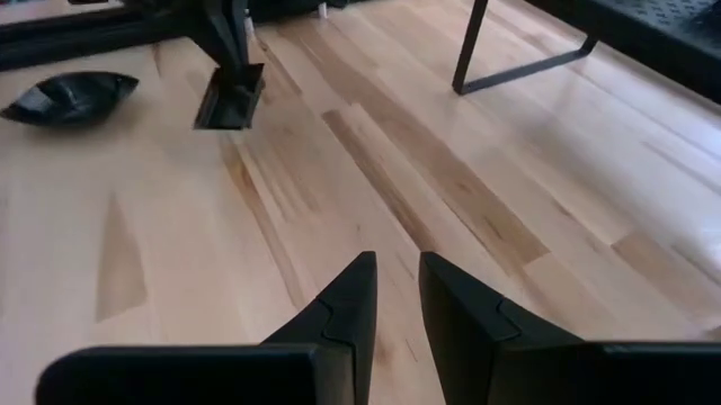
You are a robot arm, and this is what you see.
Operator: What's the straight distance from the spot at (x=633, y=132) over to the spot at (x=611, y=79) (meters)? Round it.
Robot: 0.10 m
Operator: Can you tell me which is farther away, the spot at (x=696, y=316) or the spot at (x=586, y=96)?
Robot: the spot at (x=586, y=96)
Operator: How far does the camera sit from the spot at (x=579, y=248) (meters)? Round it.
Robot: 0.28 m
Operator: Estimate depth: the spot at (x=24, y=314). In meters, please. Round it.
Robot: 0.23 m
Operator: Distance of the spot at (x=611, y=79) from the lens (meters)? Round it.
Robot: 0.43 m
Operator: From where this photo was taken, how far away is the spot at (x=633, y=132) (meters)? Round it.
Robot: 0.37 m
